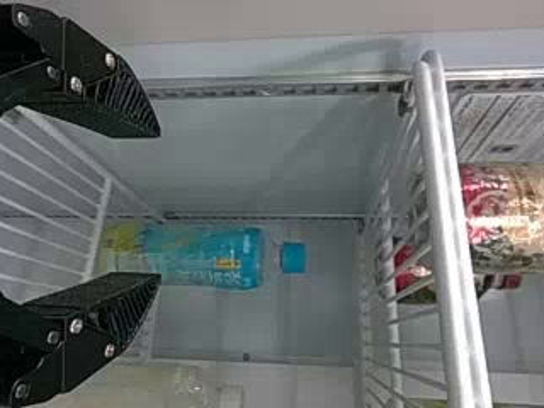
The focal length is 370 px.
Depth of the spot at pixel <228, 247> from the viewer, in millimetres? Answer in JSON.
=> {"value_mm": 347}
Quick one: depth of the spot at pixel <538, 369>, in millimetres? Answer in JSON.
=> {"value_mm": 448}
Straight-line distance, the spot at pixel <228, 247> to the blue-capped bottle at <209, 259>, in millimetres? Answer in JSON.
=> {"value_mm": 21}
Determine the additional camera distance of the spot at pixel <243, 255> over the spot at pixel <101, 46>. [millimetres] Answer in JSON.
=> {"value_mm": 204}
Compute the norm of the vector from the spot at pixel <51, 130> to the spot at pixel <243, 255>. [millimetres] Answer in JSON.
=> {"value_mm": 191}
